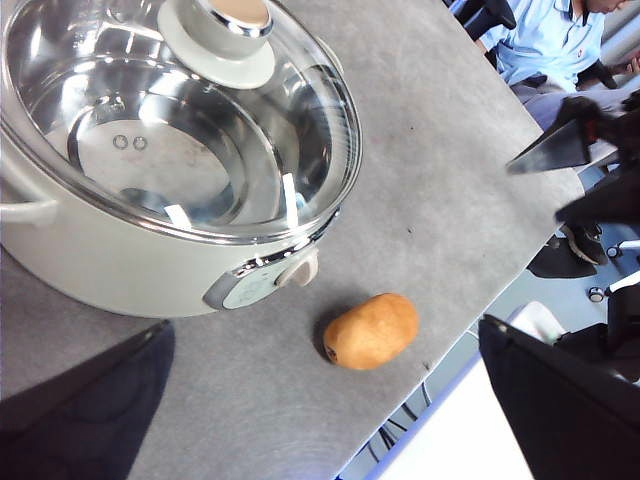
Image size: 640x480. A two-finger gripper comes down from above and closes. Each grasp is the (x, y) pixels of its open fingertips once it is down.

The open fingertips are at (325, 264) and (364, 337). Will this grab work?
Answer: No

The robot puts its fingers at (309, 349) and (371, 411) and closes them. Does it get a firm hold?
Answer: No

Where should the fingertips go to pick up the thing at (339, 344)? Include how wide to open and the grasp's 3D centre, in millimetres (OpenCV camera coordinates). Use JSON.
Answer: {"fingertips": [[347, 298], [389, 372]], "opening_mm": 77, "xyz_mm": [38, 88, 424]}

